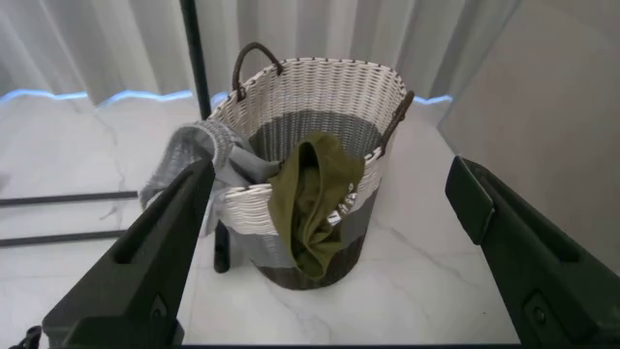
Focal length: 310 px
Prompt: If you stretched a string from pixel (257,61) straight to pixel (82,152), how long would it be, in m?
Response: 0.709 metres

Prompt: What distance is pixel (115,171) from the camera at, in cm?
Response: 102.7 centimetres

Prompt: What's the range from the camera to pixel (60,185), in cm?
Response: 97.0 centimetres

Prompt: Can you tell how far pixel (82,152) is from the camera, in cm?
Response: 107.3 centimetres

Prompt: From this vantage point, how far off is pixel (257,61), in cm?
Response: 125.3 centimetres

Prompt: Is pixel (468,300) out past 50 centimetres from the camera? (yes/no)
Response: Yes

